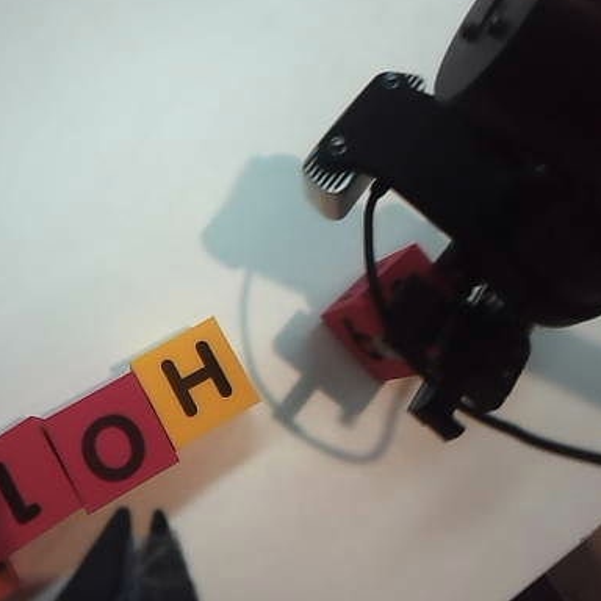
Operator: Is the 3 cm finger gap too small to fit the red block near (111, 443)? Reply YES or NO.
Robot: YES
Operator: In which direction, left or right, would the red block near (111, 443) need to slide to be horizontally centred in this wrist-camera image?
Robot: right
